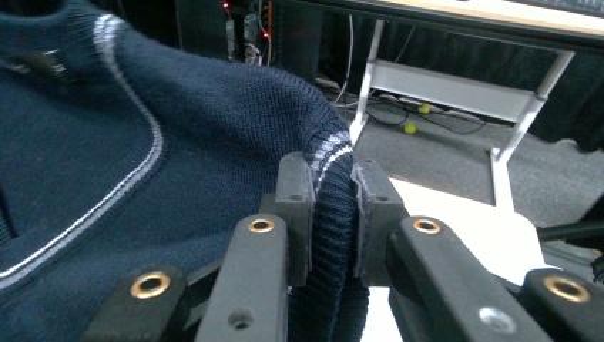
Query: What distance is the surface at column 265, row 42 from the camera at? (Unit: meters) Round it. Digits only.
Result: 1.9
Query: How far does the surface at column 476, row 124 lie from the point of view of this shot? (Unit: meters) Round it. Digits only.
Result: 1.8
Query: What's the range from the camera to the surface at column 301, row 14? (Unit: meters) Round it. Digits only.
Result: 1.6
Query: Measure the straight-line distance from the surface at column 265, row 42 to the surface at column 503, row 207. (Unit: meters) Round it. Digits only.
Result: 1.6
